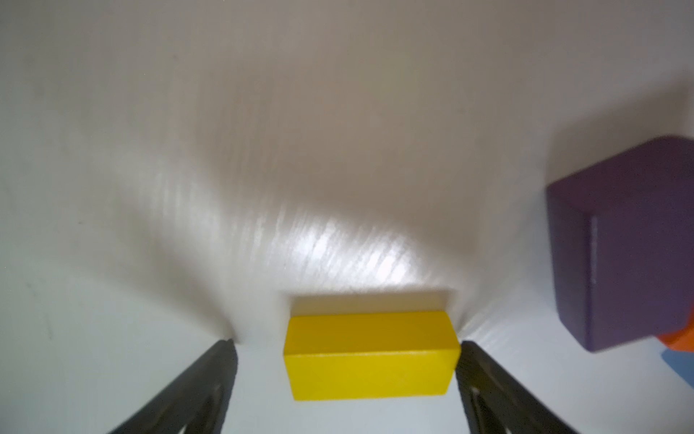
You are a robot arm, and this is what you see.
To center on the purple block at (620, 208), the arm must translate right.
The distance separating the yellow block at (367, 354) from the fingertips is 18 millimetres.
